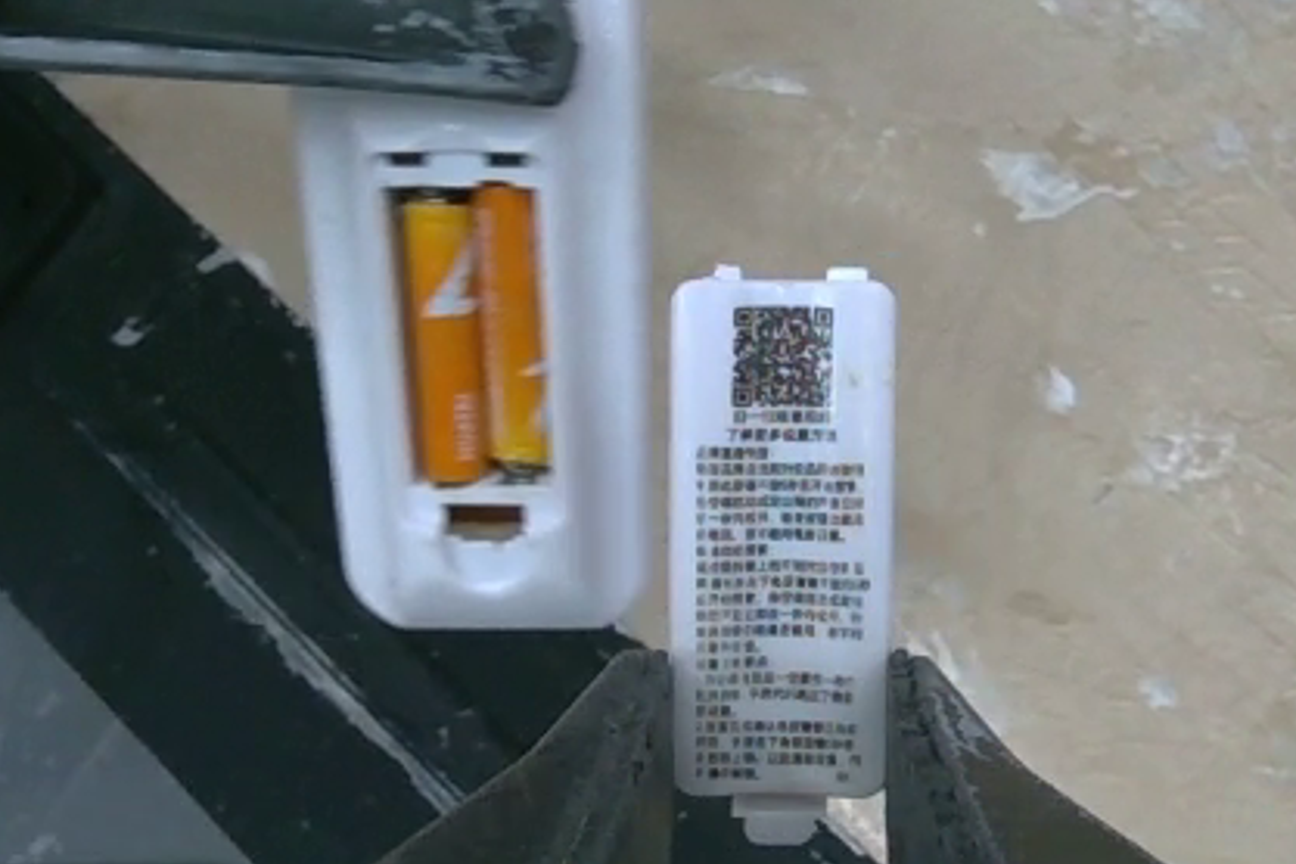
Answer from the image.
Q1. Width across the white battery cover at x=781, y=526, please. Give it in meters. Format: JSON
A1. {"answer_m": 0.023}

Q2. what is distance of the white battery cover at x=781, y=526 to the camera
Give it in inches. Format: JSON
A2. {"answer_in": 5.7}

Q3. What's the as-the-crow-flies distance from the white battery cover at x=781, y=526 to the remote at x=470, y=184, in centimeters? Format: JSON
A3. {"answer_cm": 7.4}

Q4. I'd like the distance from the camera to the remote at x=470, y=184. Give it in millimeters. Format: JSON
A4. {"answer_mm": 185}

